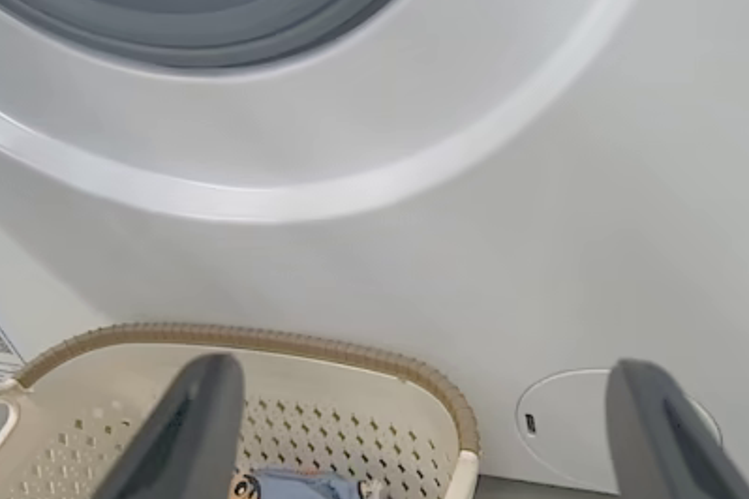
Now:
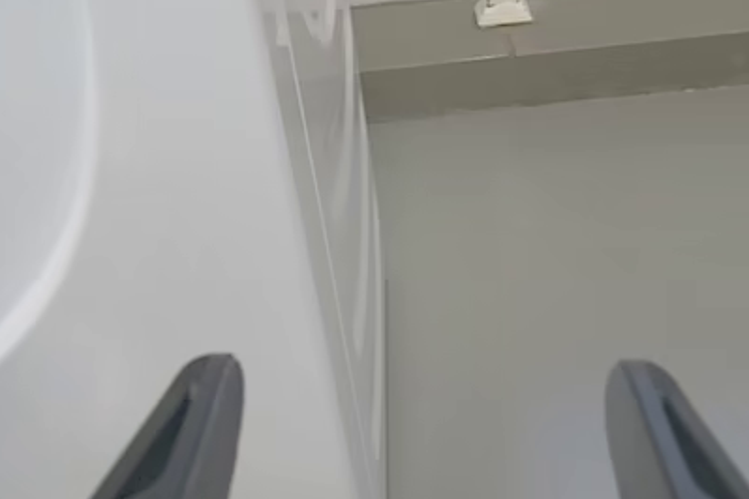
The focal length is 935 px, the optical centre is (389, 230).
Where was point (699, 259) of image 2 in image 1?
out of view
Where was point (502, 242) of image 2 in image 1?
out of view
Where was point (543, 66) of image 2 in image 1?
out of view
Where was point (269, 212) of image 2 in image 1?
out of view
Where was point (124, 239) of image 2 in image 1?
[685, 19]
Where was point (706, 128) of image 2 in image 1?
out of view
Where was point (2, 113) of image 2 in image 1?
out of view
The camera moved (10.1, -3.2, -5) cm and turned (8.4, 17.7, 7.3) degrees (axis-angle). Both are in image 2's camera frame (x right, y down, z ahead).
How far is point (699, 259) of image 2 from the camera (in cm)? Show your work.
In image 1: out of view, so can't triangulate
Estimated depth ≈ 83.0 cm
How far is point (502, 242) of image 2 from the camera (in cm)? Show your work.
In image 1: out of view, so can't triangulate
Estimated depth ≈ 89.0 cm
